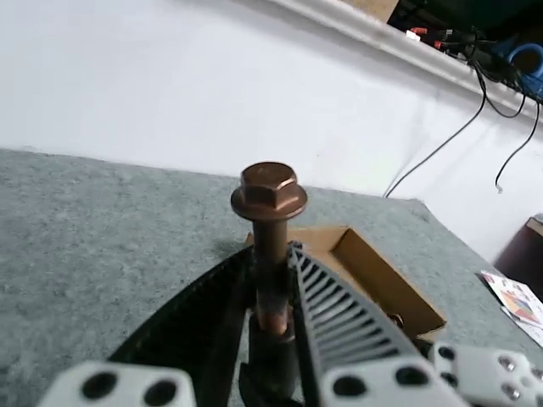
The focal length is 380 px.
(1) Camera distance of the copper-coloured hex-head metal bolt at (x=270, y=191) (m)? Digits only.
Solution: 0.103
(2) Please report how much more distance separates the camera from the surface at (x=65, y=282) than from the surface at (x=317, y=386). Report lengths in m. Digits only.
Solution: 0.210
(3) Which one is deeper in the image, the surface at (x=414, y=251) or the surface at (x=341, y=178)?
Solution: surface at (x=341, y=178)
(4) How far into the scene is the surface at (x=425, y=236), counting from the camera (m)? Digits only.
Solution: 0.636
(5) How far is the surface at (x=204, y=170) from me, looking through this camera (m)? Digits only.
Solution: 0.529
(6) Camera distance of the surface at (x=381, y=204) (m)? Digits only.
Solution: 0.690
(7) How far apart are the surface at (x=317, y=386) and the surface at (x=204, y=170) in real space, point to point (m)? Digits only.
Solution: 0.470
